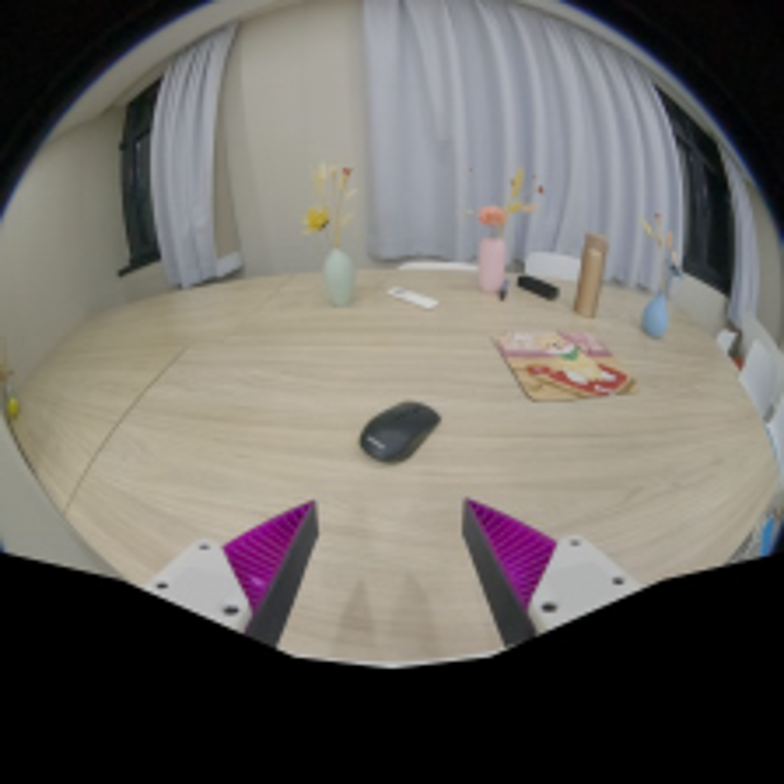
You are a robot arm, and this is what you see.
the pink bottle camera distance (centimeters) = 66.3
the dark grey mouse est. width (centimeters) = 5.7
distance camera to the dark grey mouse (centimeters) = 33.9
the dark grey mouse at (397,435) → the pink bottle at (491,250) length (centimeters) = 56.1
